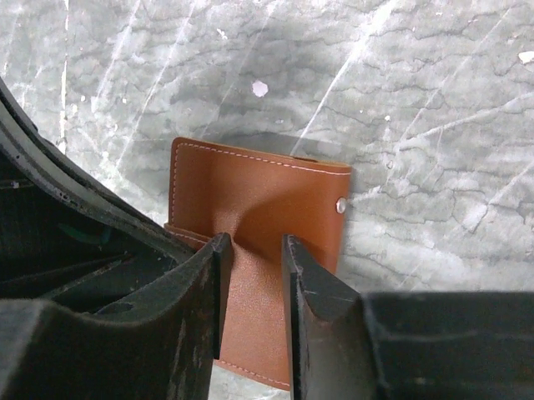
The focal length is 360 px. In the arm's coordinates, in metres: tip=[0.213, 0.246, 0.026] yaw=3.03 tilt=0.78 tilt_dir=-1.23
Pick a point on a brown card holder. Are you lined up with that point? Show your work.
Brown card holder: at (249, 193)
Spot straight below the gripper: (260, 239)
Error right in the picture: about -0.005 m
Error up in the picture: about 0.020 m
Picture right, in the arm's axes = (cos(yaw), sin(yaw)) = (cos(3.03), sin(3.03)) = (-0.994, 0.111)
Picture up, in the arm's axes = (-sin(yaw), cos(yaw)) = (-0.111, -0.994)
Move = error right * picture right + error up * picture up = -0.005 * (-0.994, 0.111) + 0.020 * (-0.111, -0.994) = (0.003, -0.020) m
New position = tip + move = (0.213, 0.246) + (0.003, -0.020) = (0.216, 0.226) m
Distance to move = sqrt(0.003^2 + (-0.020)^2) = 0.02022 m
Lined up (within 0.02 m)? 0.02022 >= 0.02, so no
